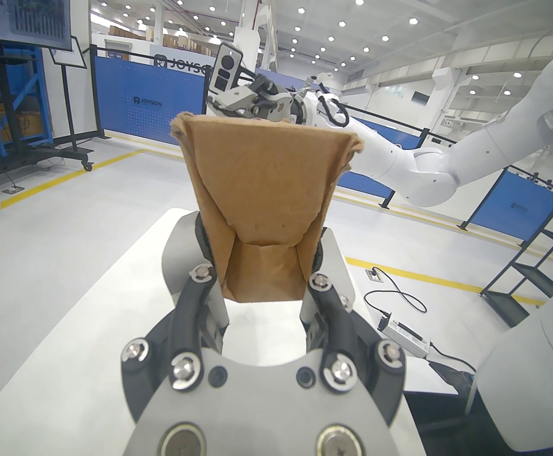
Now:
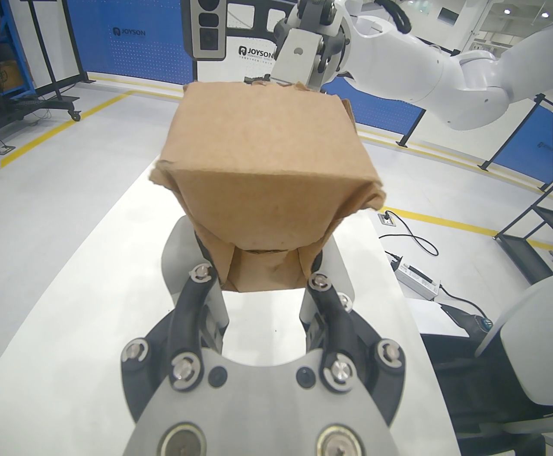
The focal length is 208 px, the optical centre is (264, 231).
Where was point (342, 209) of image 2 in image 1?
moved
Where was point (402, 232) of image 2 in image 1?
[390, 288]
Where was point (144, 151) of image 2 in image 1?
[147, 202]
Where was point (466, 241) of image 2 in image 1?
[453, 297]
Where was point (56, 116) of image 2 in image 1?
[69, 164]
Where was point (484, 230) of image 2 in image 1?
[469, 287]
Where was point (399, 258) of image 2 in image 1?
[388, 314]
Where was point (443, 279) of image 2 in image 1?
[433, 336]
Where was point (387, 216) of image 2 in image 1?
[374, 273]
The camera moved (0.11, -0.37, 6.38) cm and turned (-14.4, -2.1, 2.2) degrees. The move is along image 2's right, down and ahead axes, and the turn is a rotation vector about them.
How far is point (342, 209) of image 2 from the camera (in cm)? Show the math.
Same point in image 1: it moved, so can't triangulate
Depth by eye: about 7.5 cm
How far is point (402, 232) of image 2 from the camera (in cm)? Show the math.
Same point in image 1: (390, 288)
Lens distortion: small
Corrected for the turn = (390, 288) rotated by (14.4, 2.1, -2.2) degrees = (397, 230)
Shift in x = 397 - 402 = -5 px, too small to triangulate
Depth by eye: about 152.9 cm
